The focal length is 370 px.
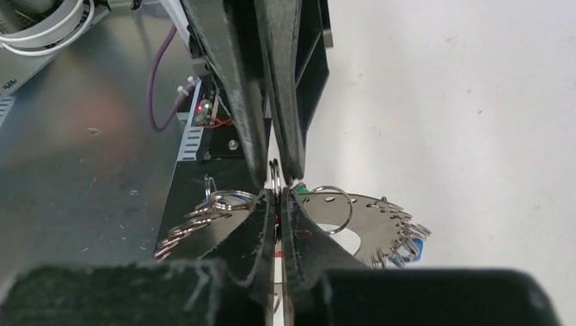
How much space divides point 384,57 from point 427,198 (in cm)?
22.7

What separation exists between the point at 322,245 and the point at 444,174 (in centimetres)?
38.8

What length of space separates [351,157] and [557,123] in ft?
0.82

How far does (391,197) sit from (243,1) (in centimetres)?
33.0

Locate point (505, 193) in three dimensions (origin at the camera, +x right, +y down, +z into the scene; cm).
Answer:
(24.1, 3.4, 41.4)

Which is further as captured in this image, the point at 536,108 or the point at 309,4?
the point at 536,108

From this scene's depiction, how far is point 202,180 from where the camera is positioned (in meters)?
0.48

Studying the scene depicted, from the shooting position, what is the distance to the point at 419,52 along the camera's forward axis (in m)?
0.54

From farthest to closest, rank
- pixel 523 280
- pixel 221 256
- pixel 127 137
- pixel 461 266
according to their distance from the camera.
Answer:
pixel 127 137, pixel 461 266, pixel 221 256, pixel 523 280

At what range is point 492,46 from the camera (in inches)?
20.53

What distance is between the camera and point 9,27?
0.64m

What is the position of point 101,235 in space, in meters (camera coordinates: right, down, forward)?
(-0.238, 0.092, 0.468)

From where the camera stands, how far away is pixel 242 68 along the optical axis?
0.515 feet

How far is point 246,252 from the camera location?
85 mm

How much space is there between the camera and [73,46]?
2.206ft

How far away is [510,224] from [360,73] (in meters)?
0.27

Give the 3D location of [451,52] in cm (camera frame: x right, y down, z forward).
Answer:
(23.3, -15.7, 52.5)

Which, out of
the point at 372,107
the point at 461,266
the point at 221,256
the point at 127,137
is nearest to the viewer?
the point at 221,256

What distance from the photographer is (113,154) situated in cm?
52.9

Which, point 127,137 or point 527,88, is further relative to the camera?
point 127,137

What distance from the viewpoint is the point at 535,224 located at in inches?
15.51

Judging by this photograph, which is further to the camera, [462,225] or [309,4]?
[462,225]

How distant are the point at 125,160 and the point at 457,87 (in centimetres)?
46.7
